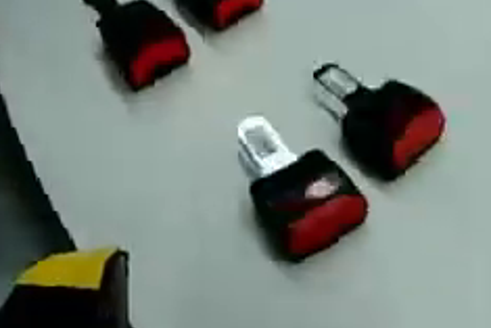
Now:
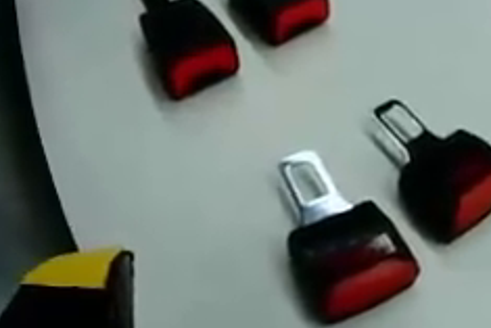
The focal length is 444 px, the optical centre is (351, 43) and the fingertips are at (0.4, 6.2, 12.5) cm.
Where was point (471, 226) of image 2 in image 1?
[411, 164]
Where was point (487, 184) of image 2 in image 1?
[421, 126]
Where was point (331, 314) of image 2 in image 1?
[294, 253]
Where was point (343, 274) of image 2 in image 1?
[302, 218]
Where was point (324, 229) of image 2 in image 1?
[279, 180]
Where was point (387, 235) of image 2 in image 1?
[336, 178]
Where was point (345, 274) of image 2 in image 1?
[304, 218]
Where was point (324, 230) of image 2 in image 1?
[280, 181]
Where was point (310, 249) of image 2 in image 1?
[270, 200]
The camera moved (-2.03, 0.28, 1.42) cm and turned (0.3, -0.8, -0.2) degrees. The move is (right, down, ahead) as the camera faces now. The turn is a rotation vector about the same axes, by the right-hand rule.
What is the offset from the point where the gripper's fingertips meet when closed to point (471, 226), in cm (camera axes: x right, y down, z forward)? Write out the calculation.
Match in image 1: (411, 164)
Lens distortion: too large to triangulate
Depth by eye ≈ 21.3 cm
Right of the camera ≈ 6.3 cm
Down from the camera ≈ 9.6 cm
From the fingertips = (right, down, depth) - fingertips = (6.3, 9.6, 21.3) - (0.4, 6.2, 12.5) = (5.9, 3.4, 8.8) cm
Between the fingers? no
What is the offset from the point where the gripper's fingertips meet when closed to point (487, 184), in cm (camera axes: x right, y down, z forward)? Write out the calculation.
Match in image 1: (421, 126)
Lens distortion: too large to triangulate
Depth by eye ≈ 21.2 cm
Right of the camera ≈ 7.0 cm
Down from the camera ≈ 7.3 cm
From the fingertips = (right, down, depth) - fingertips = (7.0, 7.3, 21.2) - (0.4, 6.2, 12.5) = (6.6, 1.1, 8.7) cm
Between the fingers? no
